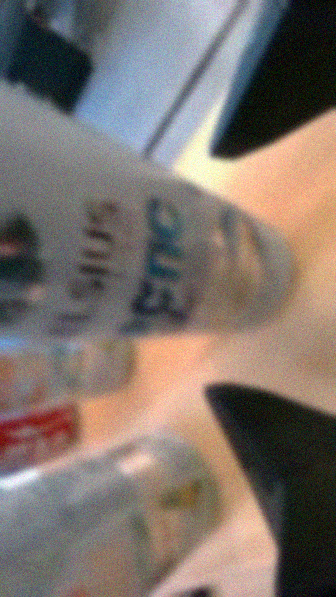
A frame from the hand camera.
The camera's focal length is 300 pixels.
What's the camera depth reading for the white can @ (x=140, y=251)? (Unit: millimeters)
73 mm

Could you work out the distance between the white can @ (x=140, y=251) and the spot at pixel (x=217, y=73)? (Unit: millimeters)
1757 mm

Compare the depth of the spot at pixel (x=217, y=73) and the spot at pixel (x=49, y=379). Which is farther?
The spot at pixel (x=217, y=73)

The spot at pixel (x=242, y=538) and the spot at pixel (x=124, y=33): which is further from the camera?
The spot at pixel (x=124, y=33)

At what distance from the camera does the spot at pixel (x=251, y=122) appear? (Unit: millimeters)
89 mm

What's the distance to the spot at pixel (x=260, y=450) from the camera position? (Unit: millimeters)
66 mm

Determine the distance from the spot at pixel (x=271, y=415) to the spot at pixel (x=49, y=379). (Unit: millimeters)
117 mm

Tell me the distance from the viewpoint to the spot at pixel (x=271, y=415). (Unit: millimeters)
82 mm

